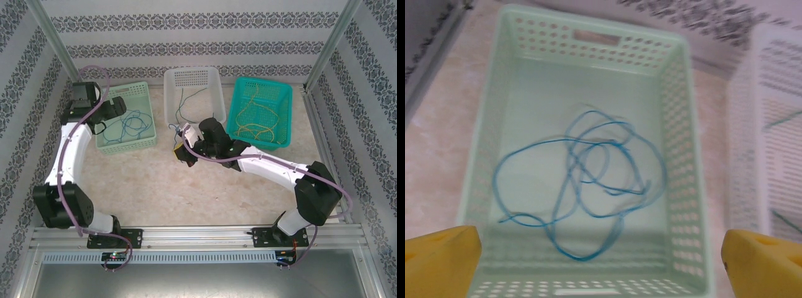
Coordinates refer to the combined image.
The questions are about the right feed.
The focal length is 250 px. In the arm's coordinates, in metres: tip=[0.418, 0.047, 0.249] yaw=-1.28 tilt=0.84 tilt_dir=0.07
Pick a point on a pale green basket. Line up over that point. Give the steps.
Pale green basket: at (684, 124)
Where the gripper would land: (557, 240)
Error right in the picture ≈ 0.150 m
Error up in the picture ≈ 0.144 m
Picture right, in the arm's axes = (cos(yaw), sin(yaw)) = (cos(-1.28), sin(-1.28)) = (0.287, -0.958)
Picture up, in the arm's axes = (-sin(yaw), cos(yaw)) = (0.958, 0.287)
Move = error right * picture right + error up * picture up = 0.150 * (0.287, -0.958) + 0.144 * (0.958, 0.287) = (0.181, -0.102) m
Target = tip + move = (0.418, 0.047) + (0.181, -0.102) = (0.599, -0.055) m
Distance to move = sqrt(0.181^2 + (-0.102)^2) = 0.208 m
Already lined up (within 0.02 m)? 0.208 >= 0.02, so no
